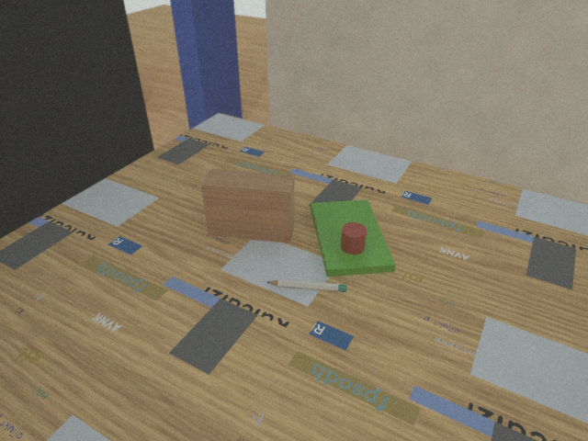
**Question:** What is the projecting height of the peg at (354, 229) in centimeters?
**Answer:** 2.8

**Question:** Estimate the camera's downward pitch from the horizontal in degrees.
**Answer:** 37

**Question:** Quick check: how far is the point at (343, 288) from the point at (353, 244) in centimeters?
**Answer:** 6.0

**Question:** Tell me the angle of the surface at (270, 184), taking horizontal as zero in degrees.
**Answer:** 0

